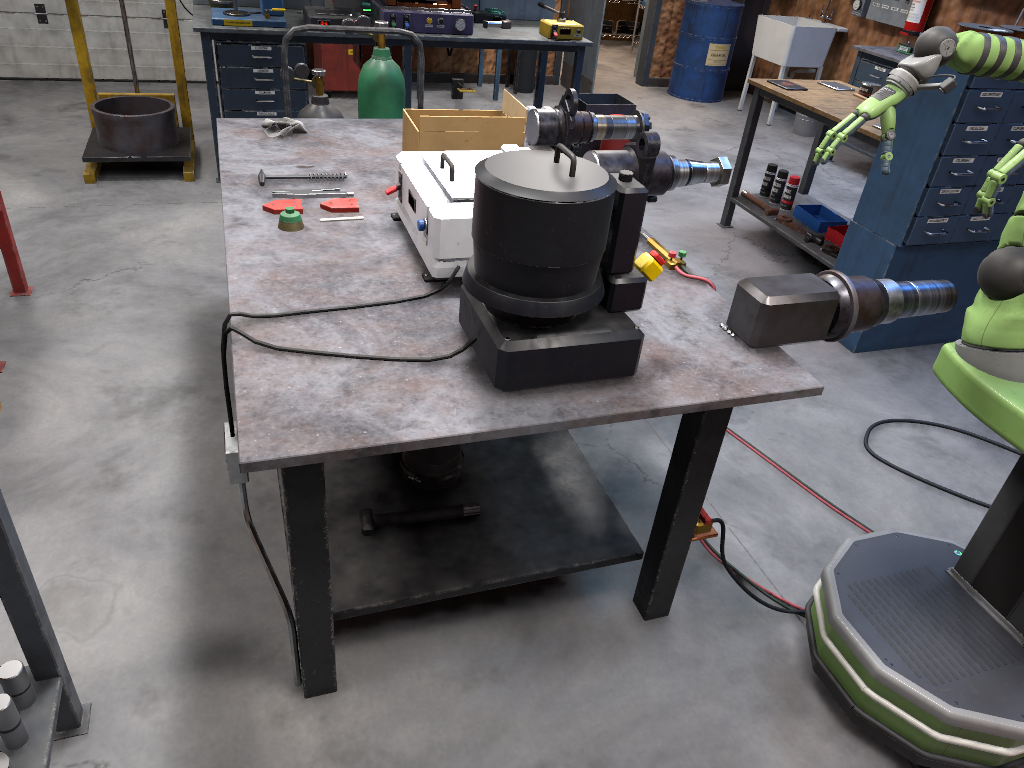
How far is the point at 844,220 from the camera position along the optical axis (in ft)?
14.253

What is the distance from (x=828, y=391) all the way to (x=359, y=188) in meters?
2.155

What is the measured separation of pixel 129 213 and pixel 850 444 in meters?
3.801

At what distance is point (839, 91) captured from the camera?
4.303m

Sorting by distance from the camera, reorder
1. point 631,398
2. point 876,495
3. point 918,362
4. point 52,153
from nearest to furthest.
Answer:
point 631,398 → point 876,495 → point 918,362 → point 52,153

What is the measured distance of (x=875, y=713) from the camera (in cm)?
185.6

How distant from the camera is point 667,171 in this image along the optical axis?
2498mm

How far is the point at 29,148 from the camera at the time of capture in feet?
15.893

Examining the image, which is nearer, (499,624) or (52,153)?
(499,624)

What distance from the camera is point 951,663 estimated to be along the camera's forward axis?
1.820 meters

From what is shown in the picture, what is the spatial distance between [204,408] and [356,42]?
2.703 meters

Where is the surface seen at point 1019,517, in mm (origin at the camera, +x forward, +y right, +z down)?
(1864, 1244, 327)

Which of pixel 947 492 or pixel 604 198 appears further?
pixel 947 492

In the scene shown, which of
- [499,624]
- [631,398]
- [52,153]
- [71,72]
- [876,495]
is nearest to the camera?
[631,398]

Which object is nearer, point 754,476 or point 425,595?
point 425,595

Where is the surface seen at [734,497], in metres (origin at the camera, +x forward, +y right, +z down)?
(2.653, 0.776, 0.396)

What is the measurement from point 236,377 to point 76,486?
128.1 centimetres

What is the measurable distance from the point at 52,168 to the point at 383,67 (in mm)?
2594

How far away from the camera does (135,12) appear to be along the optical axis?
6073mm

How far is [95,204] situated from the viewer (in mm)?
4218

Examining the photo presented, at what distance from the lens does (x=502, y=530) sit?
2136mm

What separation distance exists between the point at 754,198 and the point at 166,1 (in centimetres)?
376.4

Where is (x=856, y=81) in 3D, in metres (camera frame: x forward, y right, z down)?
(5.875, 2.662, -2.337)
